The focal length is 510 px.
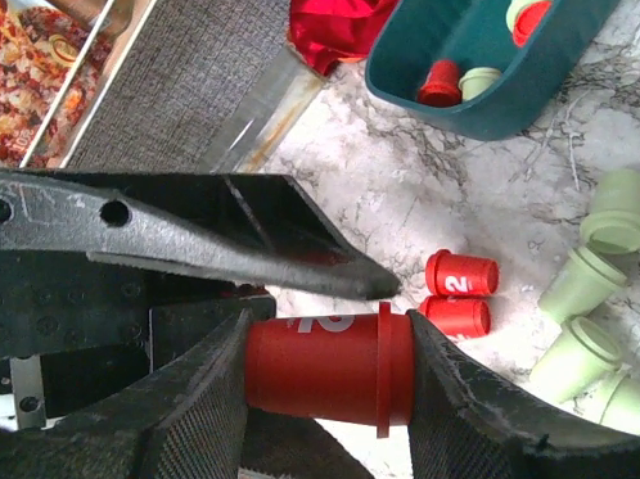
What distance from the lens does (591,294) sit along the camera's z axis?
269mm

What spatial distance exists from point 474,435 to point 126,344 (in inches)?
5.73

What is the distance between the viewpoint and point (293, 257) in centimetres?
12.9

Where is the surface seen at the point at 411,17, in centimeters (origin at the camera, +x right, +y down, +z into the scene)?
(8.1, -19.4, 44.8)

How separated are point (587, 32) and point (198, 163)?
0.527 metres

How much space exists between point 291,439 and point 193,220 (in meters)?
0.078

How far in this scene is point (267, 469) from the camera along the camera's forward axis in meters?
0.141

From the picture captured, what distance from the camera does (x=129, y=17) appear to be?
53.3cm

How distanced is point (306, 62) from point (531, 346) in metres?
0.436

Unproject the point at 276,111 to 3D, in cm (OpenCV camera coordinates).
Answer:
(-5.4, -16.1, 64.5)

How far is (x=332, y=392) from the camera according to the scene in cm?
12.6

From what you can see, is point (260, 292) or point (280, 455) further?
point (260, 292)

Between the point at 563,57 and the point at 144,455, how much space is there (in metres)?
0.374

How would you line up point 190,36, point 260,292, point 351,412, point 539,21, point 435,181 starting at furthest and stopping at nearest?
point 190,36 → point 435,181 → point 539,21 → point 260,292 → point 351,412

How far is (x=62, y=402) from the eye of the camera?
0.586ft

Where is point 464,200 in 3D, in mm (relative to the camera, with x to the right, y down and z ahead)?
(112, -30, 391)

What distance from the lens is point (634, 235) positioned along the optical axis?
269 millimetres

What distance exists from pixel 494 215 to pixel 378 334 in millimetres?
269

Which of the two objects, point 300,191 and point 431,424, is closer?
point 431,424

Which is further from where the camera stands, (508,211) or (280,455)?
(508,211)

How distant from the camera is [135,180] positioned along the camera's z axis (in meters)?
0.162

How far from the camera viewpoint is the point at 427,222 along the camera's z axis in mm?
410

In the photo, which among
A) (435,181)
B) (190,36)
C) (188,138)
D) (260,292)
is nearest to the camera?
(260,292)
